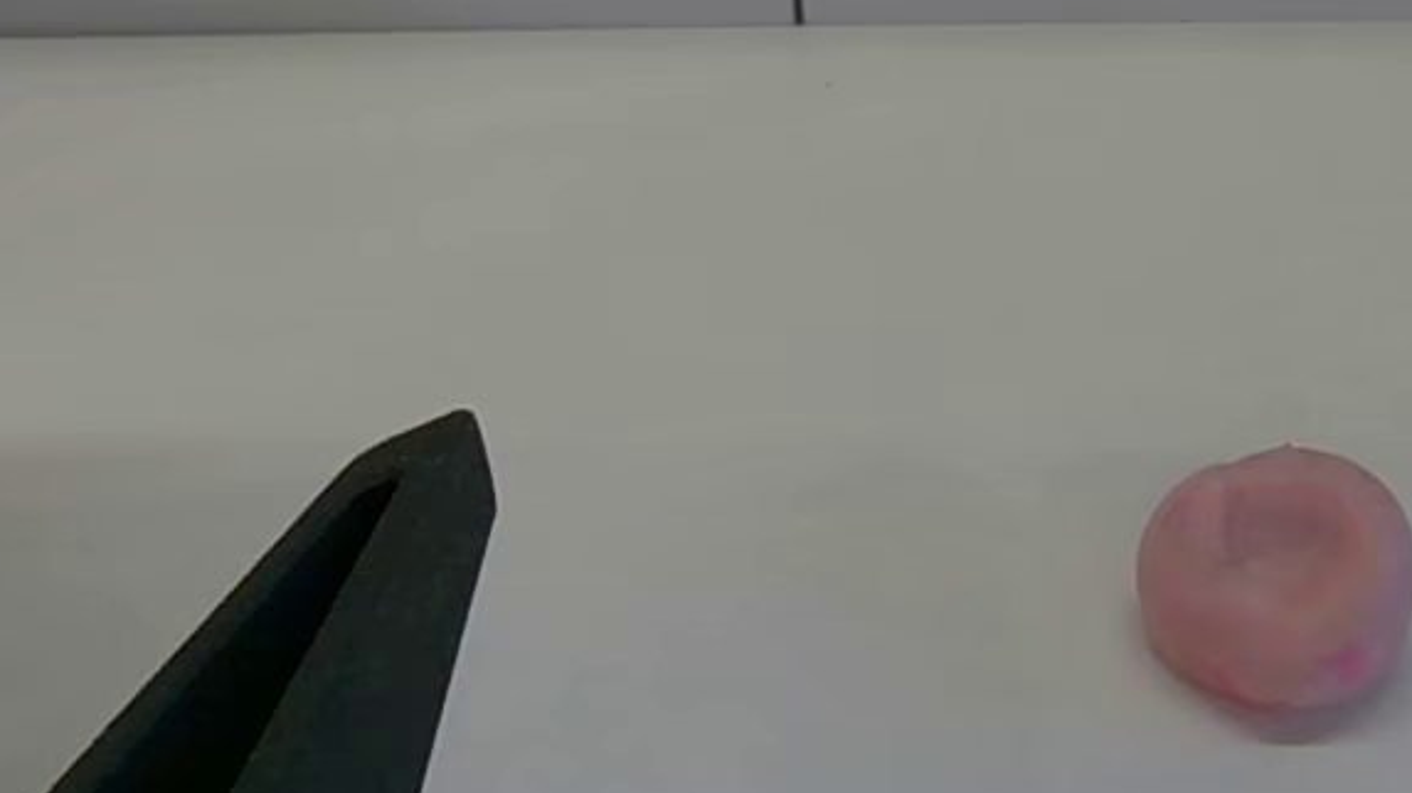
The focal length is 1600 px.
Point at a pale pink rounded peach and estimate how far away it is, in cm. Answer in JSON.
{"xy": [1277, 540], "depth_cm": 34.0}
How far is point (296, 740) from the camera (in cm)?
8.9
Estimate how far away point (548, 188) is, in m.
0.56
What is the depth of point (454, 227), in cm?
53.5
